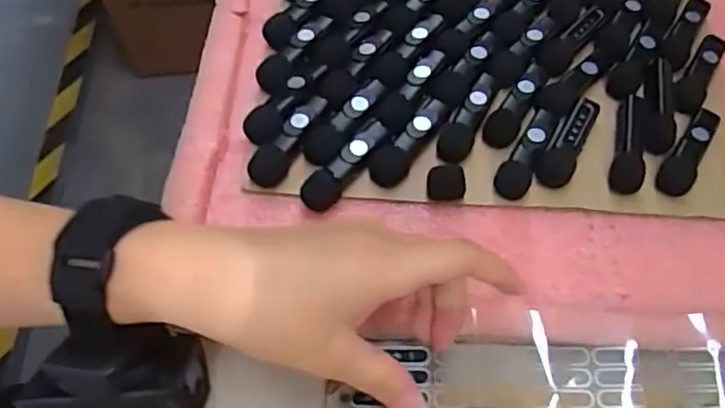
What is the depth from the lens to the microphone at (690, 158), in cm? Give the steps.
Edge pixels: (709, 110), (666, 195)
True size across the line of sight ≈ 5.6 cm
Apparent size = √((709 - 666)² + (195 - 110)²) = 95 px
Focal length ≈ 620 px
Distance from the camera = focal length · true size / apparent size = 620 · 5.6 / 95 = 36.5 cm
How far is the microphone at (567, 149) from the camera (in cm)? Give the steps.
Edge pixels: (586, 97), (546, 188)
True size across the line of sight ≈ 5.8 cm
Apparent size = √((586 - 546)² + (188 - 97)²) = 99 px
Distance from the camera = focal length · true size / apparent size = 620 · 5.8 / 99 = 36.3 cm
